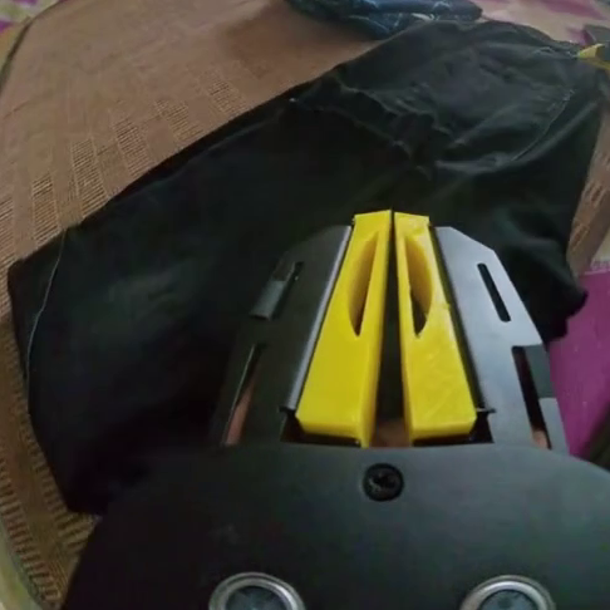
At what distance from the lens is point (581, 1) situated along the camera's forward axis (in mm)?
540

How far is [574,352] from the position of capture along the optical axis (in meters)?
0.25

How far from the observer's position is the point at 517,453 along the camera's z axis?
0.05 metres

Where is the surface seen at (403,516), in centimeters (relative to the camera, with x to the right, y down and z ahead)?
(1.3, 3.4, 5.0)

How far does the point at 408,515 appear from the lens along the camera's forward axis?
0.05 m

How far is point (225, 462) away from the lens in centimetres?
6.2

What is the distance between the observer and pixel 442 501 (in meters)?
0.05

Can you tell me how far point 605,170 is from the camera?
303 millimetres

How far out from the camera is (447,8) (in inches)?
18.70

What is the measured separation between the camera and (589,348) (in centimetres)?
24.7
